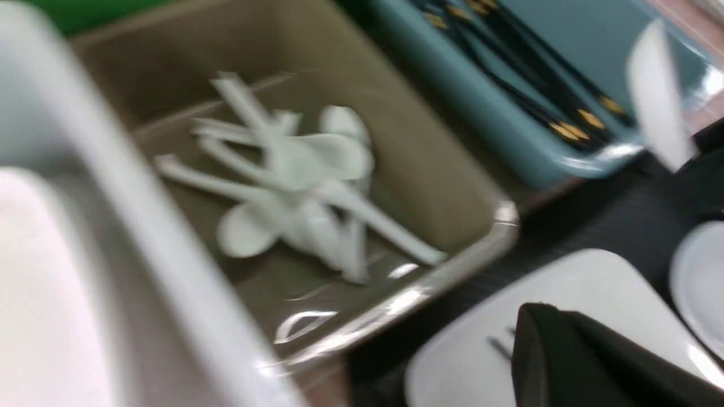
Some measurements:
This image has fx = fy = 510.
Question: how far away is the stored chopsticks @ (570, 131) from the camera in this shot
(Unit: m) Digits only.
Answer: 0.510

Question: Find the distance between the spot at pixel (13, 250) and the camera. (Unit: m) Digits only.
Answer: 0.318

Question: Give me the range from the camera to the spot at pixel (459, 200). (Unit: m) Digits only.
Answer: 0.381

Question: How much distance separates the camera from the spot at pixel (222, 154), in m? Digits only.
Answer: 0.426

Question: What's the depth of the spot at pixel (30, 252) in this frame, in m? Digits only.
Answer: 0.315

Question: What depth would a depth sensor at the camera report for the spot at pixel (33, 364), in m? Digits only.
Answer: 0.294

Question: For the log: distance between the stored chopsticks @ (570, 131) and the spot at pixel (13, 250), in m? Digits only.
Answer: 0.476

